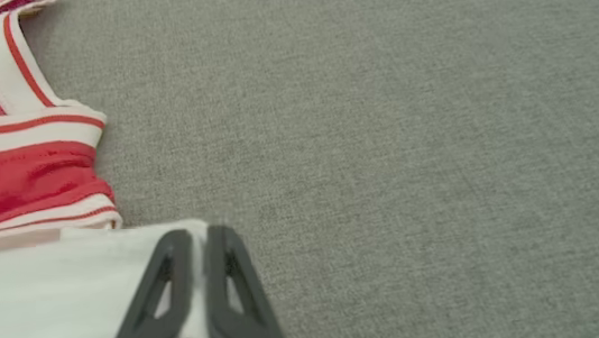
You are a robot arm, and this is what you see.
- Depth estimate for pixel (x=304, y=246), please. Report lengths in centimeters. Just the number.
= 17.9
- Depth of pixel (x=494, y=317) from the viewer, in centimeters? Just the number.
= 16.6
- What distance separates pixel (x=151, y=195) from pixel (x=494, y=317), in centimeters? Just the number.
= 11.2
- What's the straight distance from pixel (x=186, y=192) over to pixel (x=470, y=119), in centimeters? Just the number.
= 10.7
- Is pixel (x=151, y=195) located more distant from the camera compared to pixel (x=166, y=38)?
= no
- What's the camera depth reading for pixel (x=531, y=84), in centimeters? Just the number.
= 23.4
